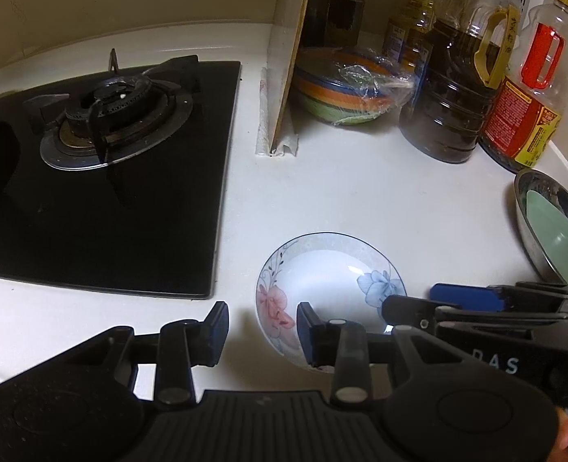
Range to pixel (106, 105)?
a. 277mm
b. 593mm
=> a.
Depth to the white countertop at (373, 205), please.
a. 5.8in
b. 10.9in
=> b.
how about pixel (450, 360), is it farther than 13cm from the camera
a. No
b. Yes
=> a.
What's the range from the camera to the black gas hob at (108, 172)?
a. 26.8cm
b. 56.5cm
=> a.
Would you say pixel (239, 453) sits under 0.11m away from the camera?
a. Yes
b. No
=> a.
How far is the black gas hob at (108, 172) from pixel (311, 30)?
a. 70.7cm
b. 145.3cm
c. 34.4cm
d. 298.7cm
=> c.
